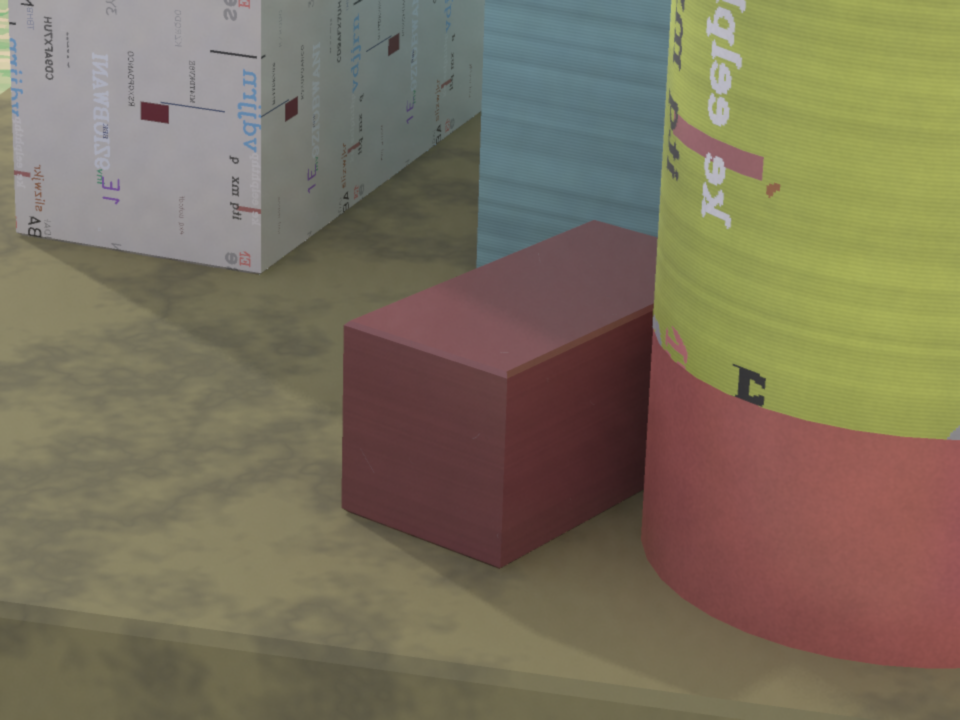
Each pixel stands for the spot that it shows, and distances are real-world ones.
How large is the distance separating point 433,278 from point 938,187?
0.668ft

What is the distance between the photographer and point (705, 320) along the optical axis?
0.44m

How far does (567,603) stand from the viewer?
457mm

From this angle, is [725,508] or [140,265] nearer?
[725,508]

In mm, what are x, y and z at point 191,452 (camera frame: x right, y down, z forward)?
(-53, 17, 509)

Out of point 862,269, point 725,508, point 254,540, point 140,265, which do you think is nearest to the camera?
point 862,269

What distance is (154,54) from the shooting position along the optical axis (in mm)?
586

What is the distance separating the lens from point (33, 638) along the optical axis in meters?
0.45

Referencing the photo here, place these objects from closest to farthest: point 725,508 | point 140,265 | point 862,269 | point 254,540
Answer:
point 862,269 → point 725,508 → point 254,540 → point 140,265

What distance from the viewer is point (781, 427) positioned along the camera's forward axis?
0.43 metres

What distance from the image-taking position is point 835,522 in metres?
0.43

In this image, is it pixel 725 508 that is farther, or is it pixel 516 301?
pixel 516 301

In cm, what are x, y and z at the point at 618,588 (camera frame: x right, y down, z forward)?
(2.3, 3.8, 46.3)

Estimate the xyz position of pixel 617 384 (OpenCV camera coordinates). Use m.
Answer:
(0.024, 0.004, 0.482)

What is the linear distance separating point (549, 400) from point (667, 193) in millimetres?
42

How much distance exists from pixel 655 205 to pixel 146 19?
0.378 ft

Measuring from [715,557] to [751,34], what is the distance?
8.8cm

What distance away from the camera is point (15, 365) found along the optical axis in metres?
0.55

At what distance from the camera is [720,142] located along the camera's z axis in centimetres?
42.8

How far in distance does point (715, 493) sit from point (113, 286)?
0.19 metres

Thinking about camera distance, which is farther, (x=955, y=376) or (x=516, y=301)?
(x=516, y=301)

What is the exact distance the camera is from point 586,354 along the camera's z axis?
1.546 feet

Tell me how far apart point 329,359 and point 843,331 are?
15.7 centimetres
